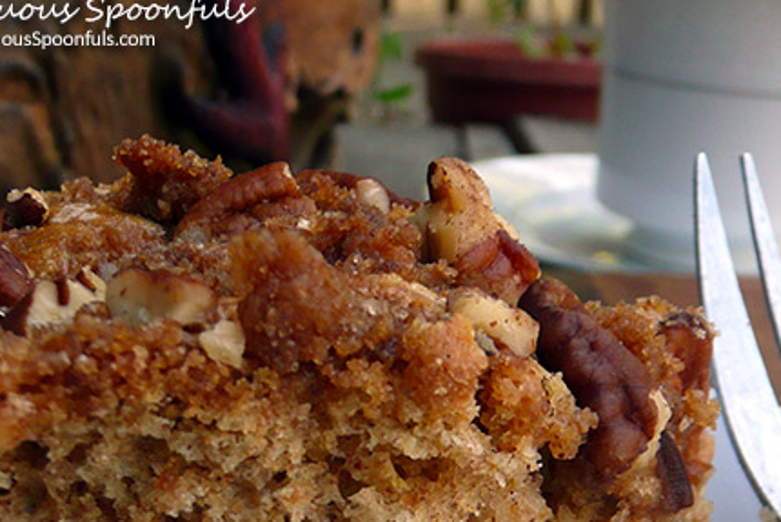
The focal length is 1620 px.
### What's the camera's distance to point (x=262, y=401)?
14.1 centimetres

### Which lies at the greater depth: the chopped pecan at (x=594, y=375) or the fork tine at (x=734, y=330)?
the fork tine

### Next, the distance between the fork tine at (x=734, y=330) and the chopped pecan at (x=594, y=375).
3.9 centimetres

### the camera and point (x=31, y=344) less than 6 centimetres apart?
no

